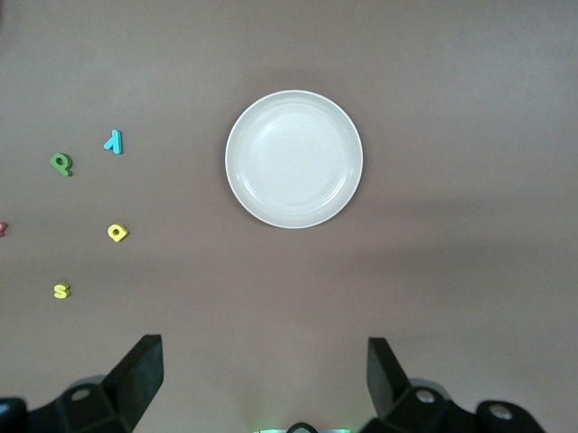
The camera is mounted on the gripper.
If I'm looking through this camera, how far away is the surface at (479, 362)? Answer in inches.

Approx. 24.2 in.

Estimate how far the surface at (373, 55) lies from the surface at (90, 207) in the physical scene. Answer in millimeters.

Approx. 485 mm.

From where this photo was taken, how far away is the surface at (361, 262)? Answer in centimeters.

Approx. 56.8 cm.

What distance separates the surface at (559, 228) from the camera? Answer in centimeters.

Approx. 55.3 cm.

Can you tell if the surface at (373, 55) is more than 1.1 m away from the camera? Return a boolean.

False

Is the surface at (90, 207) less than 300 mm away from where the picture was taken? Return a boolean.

False

